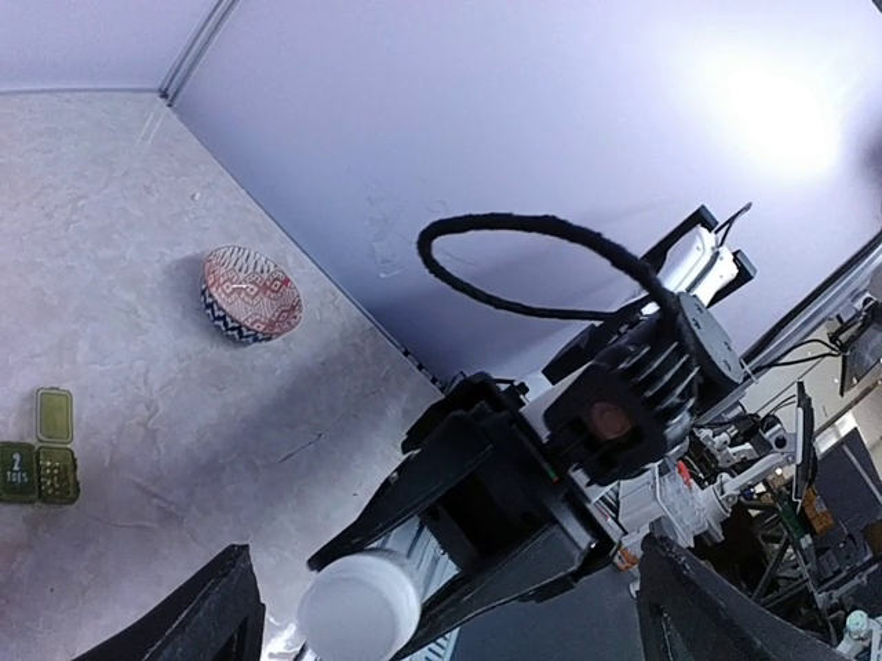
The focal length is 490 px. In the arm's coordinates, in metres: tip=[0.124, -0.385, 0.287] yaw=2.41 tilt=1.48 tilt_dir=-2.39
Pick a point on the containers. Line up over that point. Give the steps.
Containers: at (39, 468)
Where the gripper would land: (359, 615)
Error right in the picture ~ -0.126 m
Error up in the picture ~ 0.097 m
Picture right, in the arm's axes = (cos(yaw), sin(yaw)) = (cos(2.41), sin(2.41)) = (-0.744, 0.668)
Picture up, in the arm's axes = (-sin(yaw), cos(yaw)) = (-0.668, -0.744)
Move = error right * picture right + error up * picture up = -0.126 * (-0.744, 0.668) + 0.097 * (-0.668, -0.744) = (0.029, -0.156) m
Target = tip + move = (0.124, -0.385) + (0.029, -0.156) = (0.153, -0.541) m
Length of the move = sqrt(0.029**2 + (-0.156)**2) = 0.159 m
Lined up to begin with (within 0.02 m)? 0.159 >= 0.02, so no
